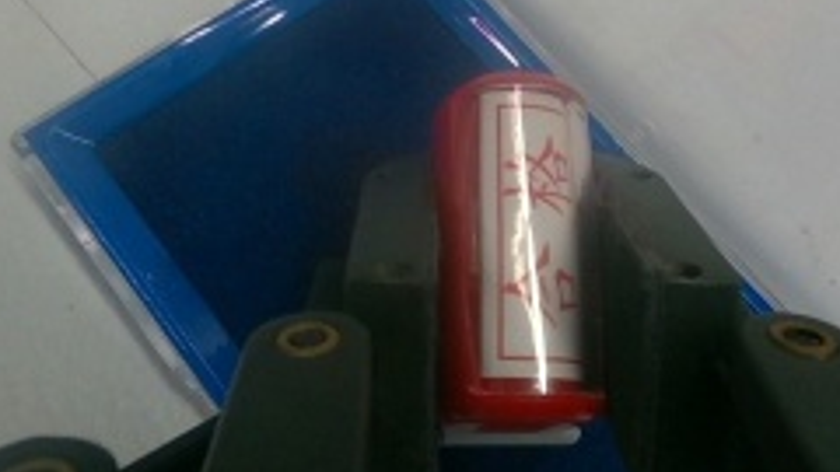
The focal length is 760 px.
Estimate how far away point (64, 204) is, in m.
0.127
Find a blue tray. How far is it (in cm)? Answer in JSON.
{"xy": [201, 162], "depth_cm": 13.2}
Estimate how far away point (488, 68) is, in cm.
14.6
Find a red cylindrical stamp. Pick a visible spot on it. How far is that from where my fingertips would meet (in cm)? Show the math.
Where the fingertips would meet: pixel (499, 221), depth ≈ 11.2 cm
Red cylindrical stamp: pixel (509, 120), depth ≈ 9.4 cm
Forward = object depth - fingertip depth = 9.4 - 11.2 = -1.8 cm
Right of the fingertips ≈ 0.0 cm
Down from the fingertips ≈ -1.4 cm
Total distance = √(forward² + right² + down²) = √((-1.8)² + 0.0² + (-1.4)²) = 2.3 cm
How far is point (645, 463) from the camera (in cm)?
7.7
